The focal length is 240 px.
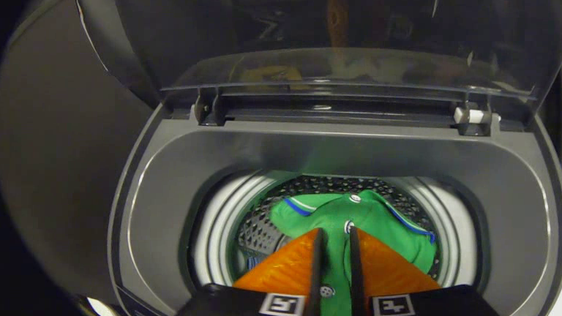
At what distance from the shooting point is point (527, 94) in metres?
0.110

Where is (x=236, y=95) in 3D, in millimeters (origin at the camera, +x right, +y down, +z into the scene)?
(-43, -64, 210)

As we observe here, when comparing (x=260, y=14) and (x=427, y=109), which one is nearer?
(x=260, y=14)

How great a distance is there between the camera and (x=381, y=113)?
0.180m

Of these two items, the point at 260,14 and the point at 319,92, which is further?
the point at 319,92

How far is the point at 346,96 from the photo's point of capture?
17.9 centimetres

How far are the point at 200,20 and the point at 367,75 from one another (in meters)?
0.145

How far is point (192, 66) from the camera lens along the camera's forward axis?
190 mm

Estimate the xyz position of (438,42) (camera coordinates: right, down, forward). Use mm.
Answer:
(105, -92, 117)

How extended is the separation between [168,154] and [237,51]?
0.406 feet

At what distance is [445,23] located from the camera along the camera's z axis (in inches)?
4.04

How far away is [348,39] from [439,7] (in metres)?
0.070

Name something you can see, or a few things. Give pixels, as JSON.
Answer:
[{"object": "shirt", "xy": [338, 223]}, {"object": "washing machine", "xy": [338, 150]}]

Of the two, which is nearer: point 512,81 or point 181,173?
point 512,81

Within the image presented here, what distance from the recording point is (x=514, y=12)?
6.4cm

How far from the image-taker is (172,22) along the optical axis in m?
0.149

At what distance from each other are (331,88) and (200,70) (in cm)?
12.1

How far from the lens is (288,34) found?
0.488ft
